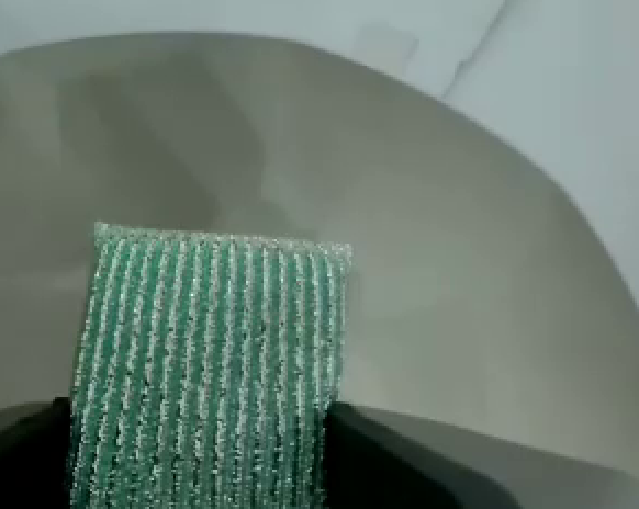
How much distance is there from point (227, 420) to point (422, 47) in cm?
29.0

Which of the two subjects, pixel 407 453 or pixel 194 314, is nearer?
pixel 407 453

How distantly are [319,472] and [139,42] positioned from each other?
0.499 ft

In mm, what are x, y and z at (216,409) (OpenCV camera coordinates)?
(-23, 38, 74)

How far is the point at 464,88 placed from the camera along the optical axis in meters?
0.284

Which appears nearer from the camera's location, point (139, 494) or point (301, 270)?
point (139, 494)

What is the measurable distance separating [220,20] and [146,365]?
233mm

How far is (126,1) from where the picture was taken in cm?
16.5

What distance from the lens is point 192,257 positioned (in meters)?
0.090

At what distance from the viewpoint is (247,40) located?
0.367 feet

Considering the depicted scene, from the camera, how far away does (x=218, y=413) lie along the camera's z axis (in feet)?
0.243

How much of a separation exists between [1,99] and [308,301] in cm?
13.1

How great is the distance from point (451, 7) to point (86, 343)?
1.030ft

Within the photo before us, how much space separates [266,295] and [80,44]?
0.116 meters

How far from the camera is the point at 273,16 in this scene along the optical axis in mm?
207

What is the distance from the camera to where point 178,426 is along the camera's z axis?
0.227ft

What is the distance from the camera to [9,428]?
0.145ft

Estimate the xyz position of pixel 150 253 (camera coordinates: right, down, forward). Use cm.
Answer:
(-4.7, 0.0, 8.5)

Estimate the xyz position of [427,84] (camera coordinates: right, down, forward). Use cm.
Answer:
(9.9, -14.1, 27.8)

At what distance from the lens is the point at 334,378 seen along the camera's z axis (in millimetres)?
90
